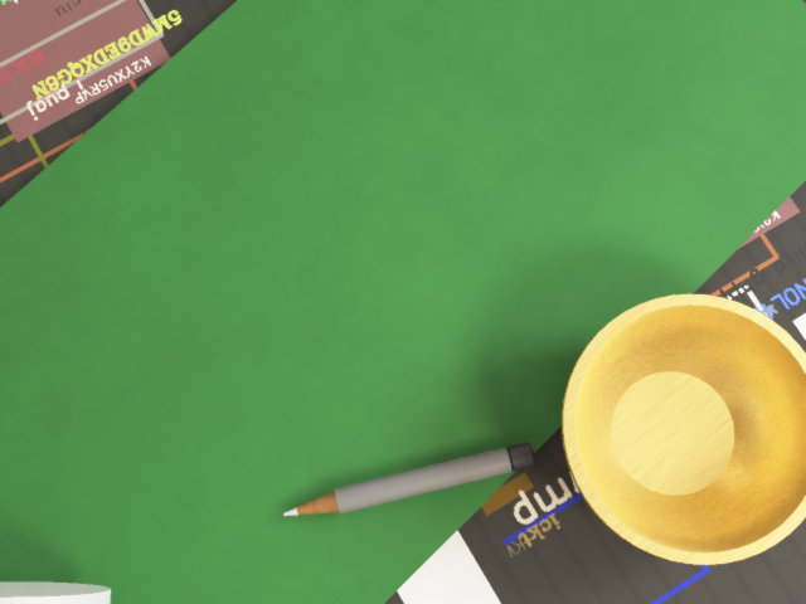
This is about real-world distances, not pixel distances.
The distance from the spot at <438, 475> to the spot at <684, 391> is 97 mm.
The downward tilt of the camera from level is 79°.
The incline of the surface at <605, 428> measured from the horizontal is 37°.
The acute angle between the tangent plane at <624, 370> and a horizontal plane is 42°.
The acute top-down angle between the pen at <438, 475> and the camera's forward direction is 76°.
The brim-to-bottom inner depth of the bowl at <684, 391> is 33 mm.
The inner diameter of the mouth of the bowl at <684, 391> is 83 mm.
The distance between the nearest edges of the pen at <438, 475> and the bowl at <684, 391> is 16 mm.
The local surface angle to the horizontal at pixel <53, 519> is 0°.
